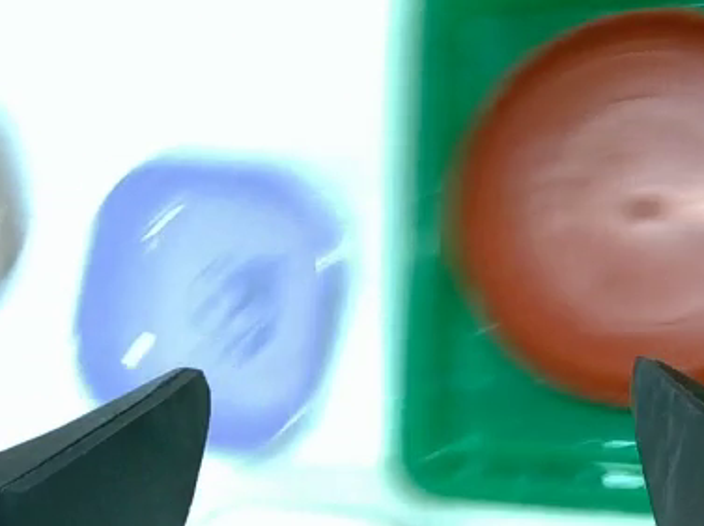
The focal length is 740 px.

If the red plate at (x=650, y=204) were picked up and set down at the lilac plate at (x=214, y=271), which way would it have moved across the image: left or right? Left
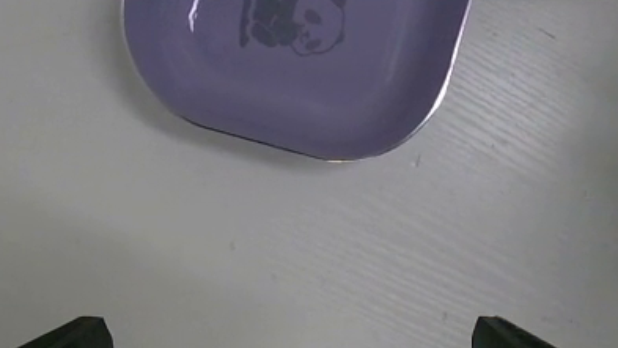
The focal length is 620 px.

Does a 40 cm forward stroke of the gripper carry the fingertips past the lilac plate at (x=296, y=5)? Yep
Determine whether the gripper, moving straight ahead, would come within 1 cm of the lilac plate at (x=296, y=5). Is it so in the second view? Nope
